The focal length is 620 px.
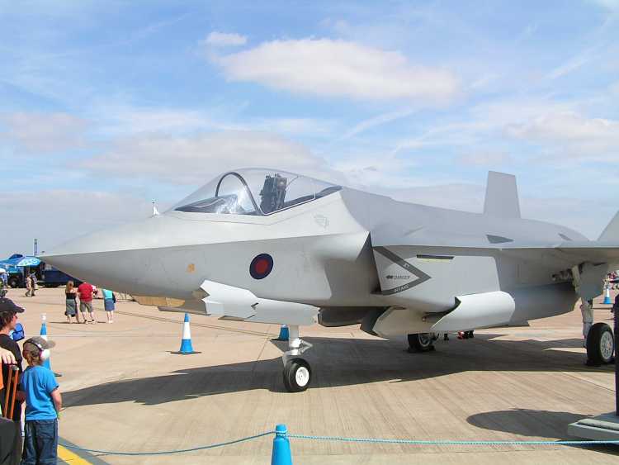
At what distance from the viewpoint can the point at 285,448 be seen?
13.5ft

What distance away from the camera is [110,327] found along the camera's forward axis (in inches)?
802

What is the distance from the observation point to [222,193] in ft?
27.6

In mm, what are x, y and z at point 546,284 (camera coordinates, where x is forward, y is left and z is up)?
(10875, -4147, -909)

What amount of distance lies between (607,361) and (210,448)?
813 cm

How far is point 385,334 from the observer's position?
9.67 m

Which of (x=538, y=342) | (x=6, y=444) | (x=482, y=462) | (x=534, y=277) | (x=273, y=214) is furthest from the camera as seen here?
(x=538, y=342)

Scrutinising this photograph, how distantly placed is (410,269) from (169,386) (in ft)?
13.1

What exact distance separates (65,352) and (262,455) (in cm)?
957

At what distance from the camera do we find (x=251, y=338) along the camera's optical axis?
16891 millimetres

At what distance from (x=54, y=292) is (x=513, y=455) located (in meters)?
44.9

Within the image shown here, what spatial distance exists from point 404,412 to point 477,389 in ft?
6.35

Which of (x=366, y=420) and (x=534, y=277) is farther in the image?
(x=534, y=277)

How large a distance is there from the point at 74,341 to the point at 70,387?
686cm

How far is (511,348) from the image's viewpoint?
46.3 ft

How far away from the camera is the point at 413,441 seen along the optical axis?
5.43 metres

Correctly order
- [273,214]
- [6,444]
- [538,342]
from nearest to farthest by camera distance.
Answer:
1. [6,444]
2. [273,214]
3. [538,342]

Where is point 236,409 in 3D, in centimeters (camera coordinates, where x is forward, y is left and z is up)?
(768, 90, -218)

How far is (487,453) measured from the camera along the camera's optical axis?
18.5 ft

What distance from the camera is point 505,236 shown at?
1130 cm

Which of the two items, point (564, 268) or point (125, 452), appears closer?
point (125, 452)

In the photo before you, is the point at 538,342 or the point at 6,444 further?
the point at 538,342

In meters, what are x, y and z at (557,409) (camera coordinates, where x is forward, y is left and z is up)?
(7.44, -2.97, -2.11)
